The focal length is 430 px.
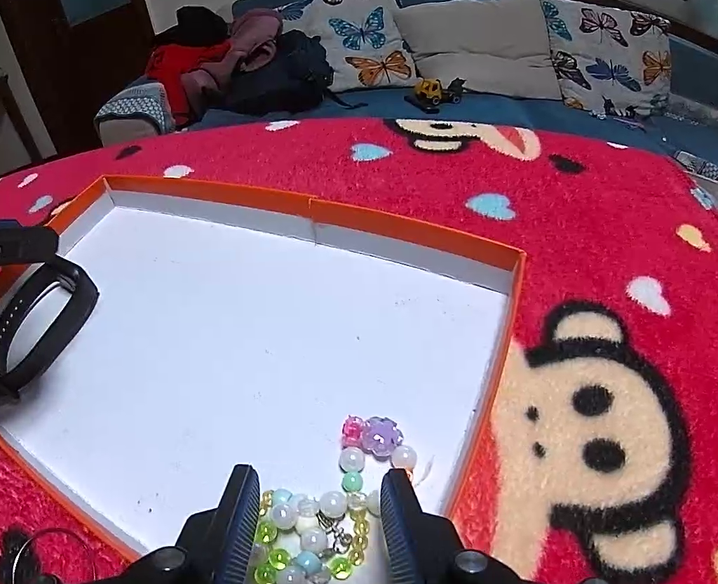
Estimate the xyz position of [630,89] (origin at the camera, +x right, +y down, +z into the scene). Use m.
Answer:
(1.071, -0.840, 1.320)

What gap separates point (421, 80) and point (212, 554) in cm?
160.6

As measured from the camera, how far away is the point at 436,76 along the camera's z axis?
141.8 cm

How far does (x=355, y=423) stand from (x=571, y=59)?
1711mm

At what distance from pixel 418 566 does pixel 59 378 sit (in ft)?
0.689

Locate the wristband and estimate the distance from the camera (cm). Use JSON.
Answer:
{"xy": [36, 326], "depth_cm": 21.8}

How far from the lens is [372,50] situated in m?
1.409

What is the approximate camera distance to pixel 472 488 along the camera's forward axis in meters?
0.150

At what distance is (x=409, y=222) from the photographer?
216 millimetres

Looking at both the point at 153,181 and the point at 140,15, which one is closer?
the point at 153,181

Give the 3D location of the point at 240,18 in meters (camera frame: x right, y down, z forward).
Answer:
(-0.403, -1.045, 1.338)

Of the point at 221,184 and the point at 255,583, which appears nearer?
the point at 255,583

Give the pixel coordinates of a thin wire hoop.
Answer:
[50, 545]

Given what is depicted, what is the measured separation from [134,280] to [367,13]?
60.98 inches

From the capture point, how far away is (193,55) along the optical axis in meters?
1.199

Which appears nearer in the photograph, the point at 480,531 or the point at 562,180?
the point at 480,531

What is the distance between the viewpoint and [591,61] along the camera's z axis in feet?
4.271

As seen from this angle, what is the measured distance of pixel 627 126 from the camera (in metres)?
1.254

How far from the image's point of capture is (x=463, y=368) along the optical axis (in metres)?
0.185
